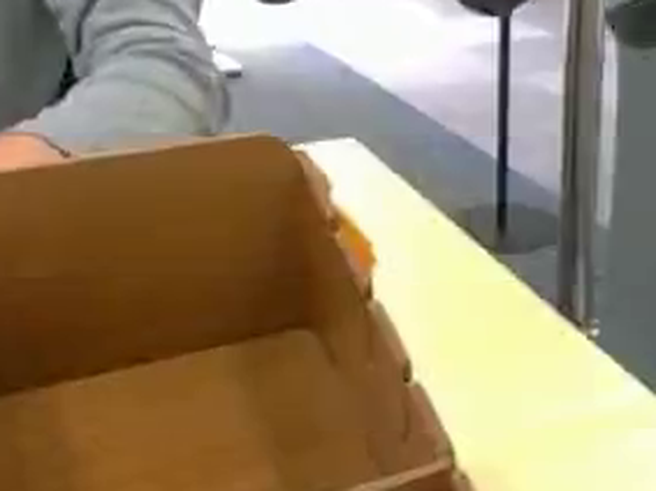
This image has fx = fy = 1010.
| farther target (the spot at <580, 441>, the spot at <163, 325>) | spot at <580, 441> |
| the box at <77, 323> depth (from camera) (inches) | 11 |
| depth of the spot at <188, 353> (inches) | 12 |
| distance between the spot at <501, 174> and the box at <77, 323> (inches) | 88 |
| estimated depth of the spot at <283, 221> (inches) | 11 |
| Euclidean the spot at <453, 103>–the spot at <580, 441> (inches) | 120 |
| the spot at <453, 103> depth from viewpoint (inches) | 131 |
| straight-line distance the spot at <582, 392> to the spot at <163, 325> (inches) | 7 |
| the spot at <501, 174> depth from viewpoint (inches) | 97 |
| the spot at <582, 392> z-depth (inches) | 16 |
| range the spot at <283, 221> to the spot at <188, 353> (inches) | 2 |
